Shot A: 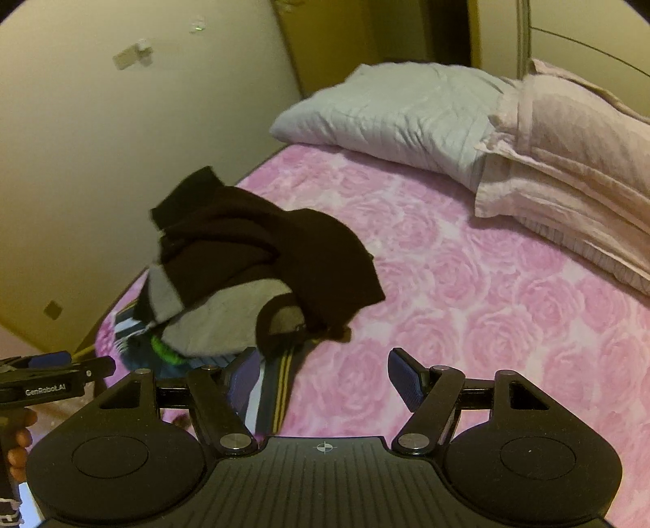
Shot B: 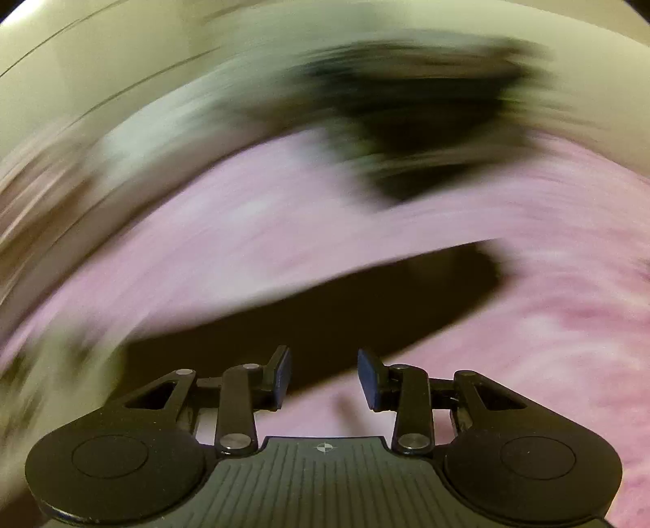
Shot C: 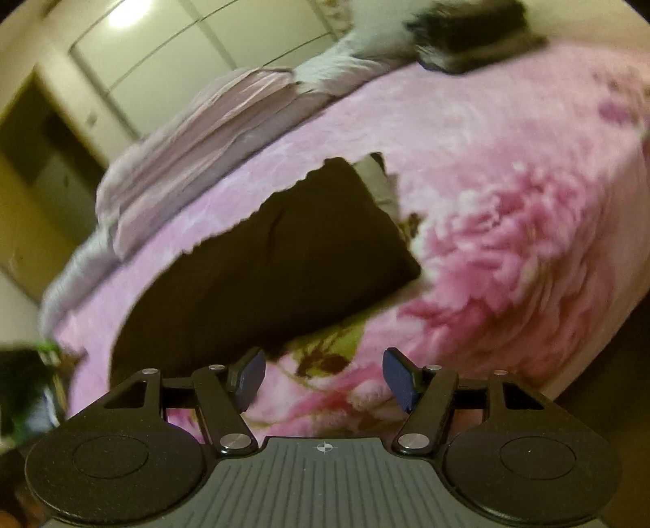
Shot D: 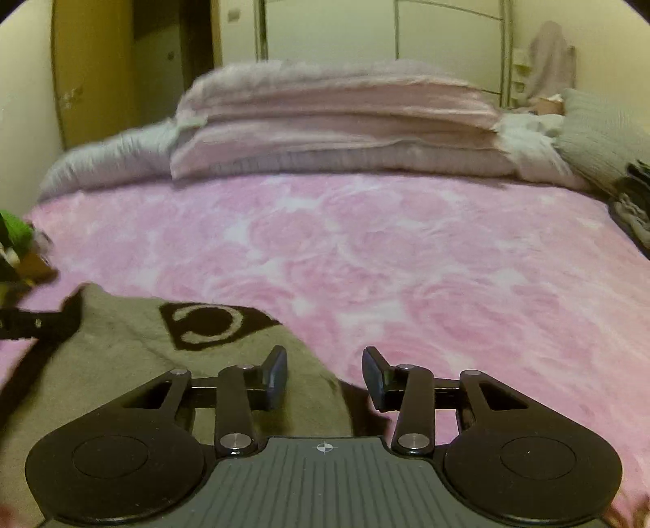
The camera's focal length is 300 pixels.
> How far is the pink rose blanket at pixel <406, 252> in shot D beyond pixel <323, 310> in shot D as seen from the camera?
Roughly 8.1 cm
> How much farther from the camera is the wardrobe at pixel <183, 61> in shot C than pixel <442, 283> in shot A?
116.3 cm
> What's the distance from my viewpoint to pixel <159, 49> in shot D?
Roughly 209.2 cm
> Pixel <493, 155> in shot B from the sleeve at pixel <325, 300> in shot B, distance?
Roughly 28.9 cm
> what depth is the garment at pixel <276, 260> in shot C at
Roughly 27.7 cm
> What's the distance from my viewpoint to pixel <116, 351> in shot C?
Roughly 33.1 cm
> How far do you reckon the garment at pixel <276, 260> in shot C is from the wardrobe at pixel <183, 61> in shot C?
Roughly 234.2 cm
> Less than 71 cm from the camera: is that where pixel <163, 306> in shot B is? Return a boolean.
True
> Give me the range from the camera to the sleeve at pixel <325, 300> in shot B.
Roughly 24.4 cm
